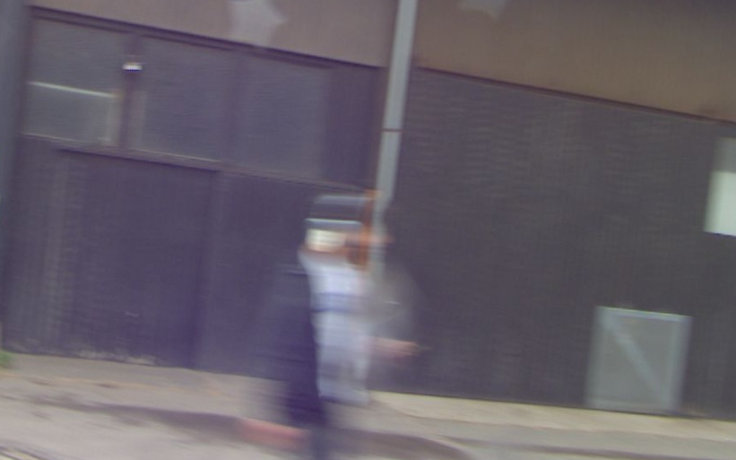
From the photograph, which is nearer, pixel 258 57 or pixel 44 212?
pixel 44 212

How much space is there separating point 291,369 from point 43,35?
7046 mm

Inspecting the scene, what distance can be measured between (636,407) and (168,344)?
20.2ft

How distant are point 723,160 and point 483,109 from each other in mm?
3560

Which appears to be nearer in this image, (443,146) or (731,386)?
(443,146)

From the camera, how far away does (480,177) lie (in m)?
11.2

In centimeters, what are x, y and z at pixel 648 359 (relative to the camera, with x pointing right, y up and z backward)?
(353, -161, -1219)

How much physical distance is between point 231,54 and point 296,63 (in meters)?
0.79

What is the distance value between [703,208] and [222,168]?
20.9 ft

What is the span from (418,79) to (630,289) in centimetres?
383

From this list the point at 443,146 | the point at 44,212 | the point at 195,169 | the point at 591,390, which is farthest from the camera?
the point at 591,390

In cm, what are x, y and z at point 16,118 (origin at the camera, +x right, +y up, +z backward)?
(-382, 117, -918)

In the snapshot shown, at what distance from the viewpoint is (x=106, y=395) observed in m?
8.19

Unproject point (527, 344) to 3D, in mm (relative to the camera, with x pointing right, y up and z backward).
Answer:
(1928, -1384, -11548)

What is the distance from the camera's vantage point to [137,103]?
32.2 feet

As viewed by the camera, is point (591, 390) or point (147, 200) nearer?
point (147, 200)

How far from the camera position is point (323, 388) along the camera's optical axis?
3.69 m

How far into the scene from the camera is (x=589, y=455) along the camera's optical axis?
958 cm

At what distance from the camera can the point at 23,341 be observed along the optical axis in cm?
933

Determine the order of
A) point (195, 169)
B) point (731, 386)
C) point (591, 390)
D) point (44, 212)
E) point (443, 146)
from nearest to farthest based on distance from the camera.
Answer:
point (44, 212) < point (195, 169) < point (443, 146) < point (591, 390) < point (731, 386)

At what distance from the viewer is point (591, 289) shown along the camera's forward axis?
11.8m

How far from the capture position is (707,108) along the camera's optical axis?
1245cm

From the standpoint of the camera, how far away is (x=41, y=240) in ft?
30.7
